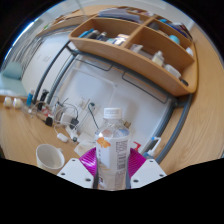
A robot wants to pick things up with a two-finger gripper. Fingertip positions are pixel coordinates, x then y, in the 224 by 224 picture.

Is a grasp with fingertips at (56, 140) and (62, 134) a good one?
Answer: Yes

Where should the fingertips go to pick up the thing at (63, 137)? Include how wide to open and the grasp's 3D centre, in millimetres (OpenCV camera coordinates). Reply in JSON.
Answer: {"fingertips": [[55, 136], [68, 142]], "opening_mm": 78, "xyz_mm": [-253, 140, 366]}

